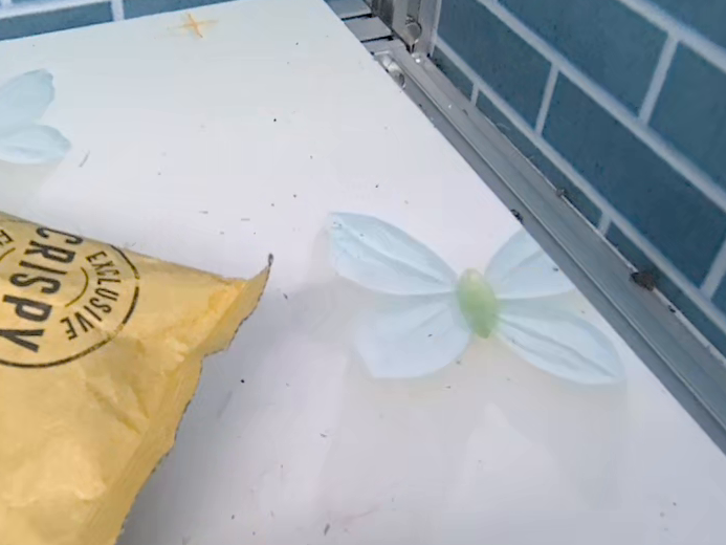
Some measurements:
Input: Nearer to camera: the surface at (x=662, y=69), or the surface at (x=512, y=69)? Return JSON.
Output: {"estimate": "surface at (x=662, y=69)"}
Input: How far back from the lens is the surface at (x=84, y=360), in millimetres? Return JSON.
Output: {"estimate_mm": 144}
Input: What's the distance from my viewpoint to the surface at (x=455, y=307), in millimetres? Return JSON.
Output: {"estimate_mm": 263}
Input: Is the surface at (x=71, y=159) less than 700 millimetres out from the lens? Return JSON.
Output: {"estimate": true}
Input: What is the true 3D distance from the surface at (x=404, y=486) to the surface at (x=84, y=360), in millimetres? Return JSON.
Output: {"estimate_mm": 103}
